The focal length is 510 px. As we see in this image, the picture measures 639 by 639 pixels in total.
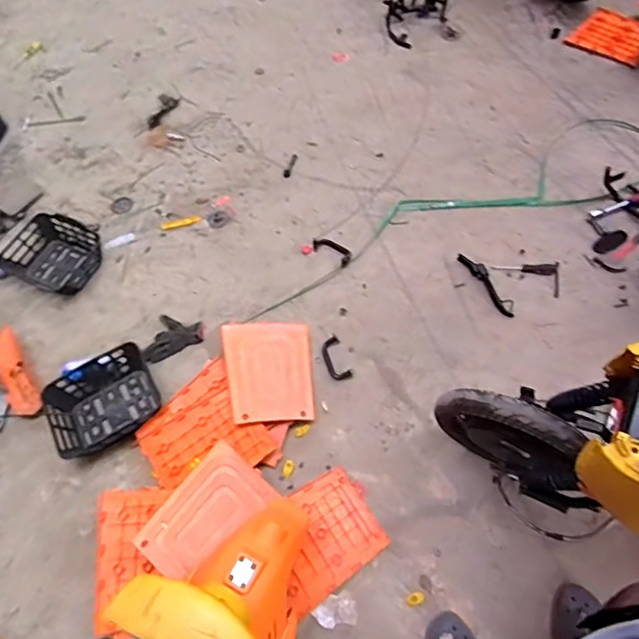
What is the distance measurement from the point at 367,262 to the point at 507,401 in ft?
2.631

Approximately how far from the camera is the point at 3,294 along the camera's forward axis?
1.767 metres

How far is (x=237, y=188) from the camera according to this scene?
6.393 ft

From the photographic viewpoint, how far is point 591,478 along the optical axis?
2.841 ft

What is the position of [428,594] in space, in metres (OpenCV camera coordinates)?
(0.261, 0.661, 1.213)

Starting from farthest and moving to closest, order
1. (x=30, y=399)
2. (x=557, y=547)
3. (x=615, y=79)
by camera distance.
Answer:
(x=615, y=79)
(x=30, y=399)
(x=557, y=547)

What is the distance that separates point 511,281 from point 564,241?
0.854 ft

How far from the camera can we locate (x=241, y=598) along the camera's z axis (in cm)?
89.5

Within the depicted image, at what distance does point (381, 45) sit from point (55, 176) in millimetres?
1590

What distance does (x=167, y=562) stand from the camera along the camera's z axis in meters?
1.208

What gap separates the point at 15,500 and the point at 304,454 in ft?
2.682

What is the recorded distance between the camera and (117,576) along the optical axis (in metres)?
1.221

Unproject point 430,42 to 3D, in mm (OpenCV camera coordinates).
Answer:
(534, -1335, 2432)

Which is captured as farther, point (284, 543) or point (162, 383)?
point (162, 383)

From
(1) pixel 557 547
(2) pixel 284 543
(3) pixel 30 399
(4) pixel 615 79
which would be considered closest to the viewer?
(2) pixel 284 543

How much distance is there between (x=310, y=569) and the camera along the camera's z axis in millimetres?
1261

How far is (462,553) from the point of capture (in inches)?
49.71

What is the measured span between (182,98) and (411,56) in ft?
3.534

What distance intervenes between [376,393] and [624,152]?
1441mm

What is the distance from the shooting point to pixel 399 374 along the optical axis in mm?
1534

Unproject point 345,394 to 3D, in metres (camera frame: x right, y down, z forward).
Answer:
(0.077, 0.221, 1.496)

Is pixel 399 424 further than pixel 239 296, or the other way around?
pixel 239 296

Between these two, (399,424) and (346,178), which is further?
(346,178)
